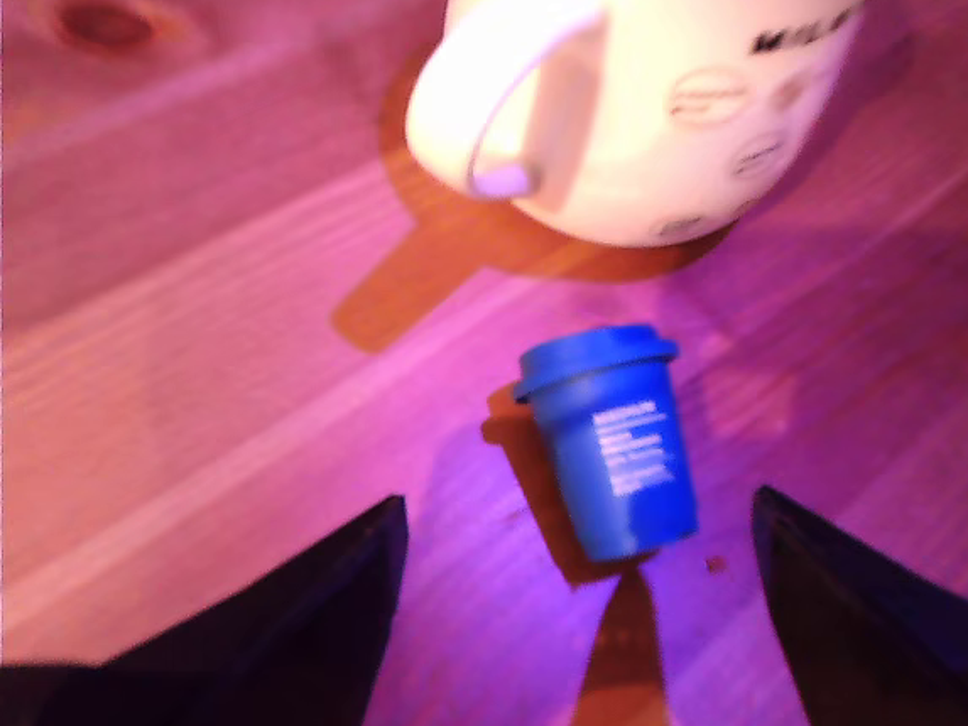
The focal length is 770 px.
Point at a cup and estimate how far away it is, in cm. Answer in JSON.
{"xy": [595, 385], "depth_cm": 14.7}
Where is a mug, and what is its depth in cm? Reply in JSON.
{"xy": [625, 85], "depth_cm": 14.3}
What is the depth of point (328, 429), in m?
0.166
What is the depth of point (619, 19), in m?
0.132
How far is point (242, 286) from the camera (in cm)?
17.5
